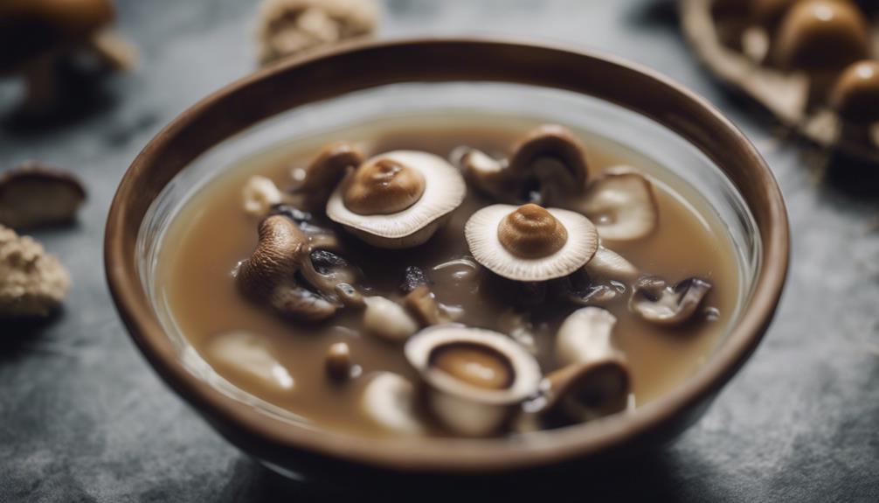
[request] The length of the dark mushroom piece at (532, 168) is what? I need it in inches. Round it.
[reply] 1 in.
